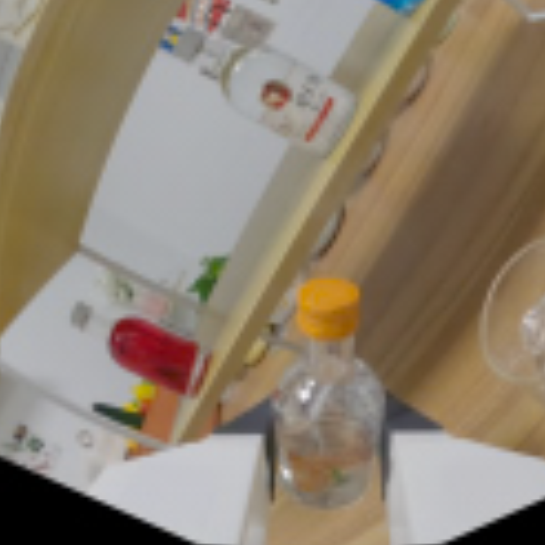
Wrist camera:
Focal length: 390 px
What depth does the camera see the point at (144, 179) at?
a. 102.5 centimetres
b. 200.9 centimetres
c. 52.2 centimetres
b. 200.9 centimetres
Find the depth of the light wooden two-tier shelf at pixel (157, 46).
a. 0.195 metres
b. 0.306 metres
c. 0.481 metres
b. 0.306 metres
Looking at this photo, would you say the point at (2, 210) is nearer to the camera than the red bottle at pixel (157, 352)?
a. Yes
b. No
a. Yes
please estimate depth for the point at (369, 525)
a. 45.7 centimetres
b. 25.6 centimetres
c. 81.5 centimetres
b. 25.6 centimetres
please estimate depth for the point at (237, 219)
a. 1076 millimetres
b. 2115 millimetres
b. 2115 millimetres
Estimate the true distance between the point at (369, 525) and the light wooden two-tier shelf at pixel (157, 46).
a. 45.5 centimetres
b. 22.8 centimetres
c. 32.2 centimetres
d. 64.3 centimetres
a. 45.5 centimetres
